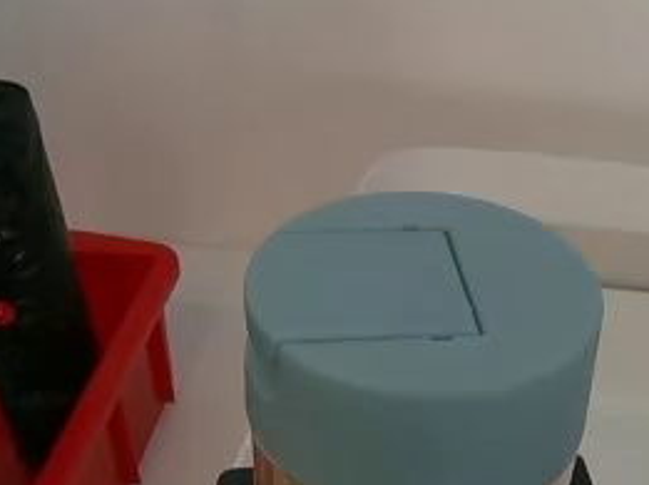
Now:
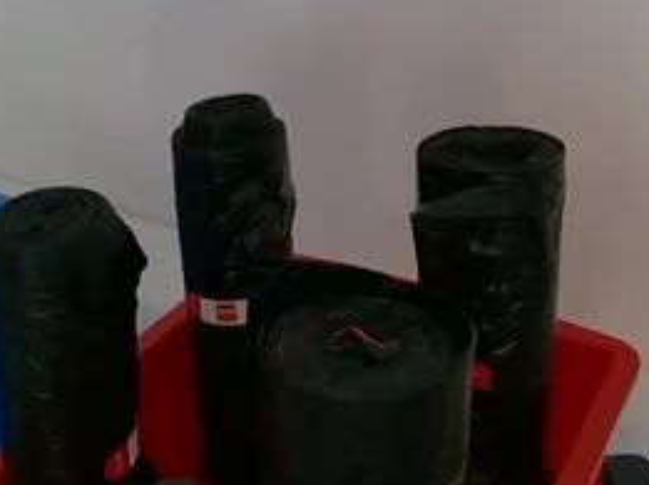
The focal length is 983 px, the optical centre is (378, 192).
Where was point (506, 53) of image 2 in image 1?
out of view
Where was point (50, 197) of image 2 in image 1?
out of view
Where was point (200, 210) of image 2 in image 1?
out of view
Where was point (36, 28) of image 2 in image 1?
out of view
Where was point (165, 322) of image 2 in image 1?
out of view
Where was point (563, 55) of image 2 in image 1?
out of view
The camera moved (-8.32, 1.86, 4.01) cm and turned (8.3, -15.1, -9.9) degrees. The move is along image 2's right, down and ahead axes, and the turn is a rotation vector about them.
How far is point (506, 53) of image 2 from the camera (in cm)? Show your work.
In image 1: out of view, so can't triangulate
Estimated depth ≈ 45.9 cm
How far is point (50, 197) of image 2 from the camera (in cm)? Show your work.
In image 1: out of view, so can't triangulate
Estimated depth ≈ 26.8 cm
